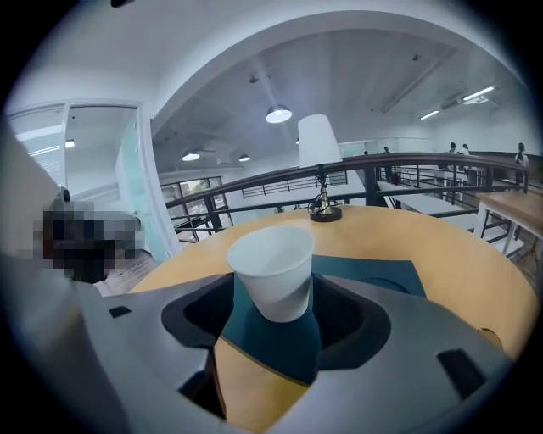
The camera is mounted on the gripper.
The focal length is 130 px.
The depth of the dark tray at [377, 275] is four inches.
Straight-line distance, the dark tray at [377, 275] to point [349, 215]: fifteen inches.
The distance between the camera and point [372, 268] comes out to five inches.
The camera is separated from point [288, 163] by two hundred sixteen inches.
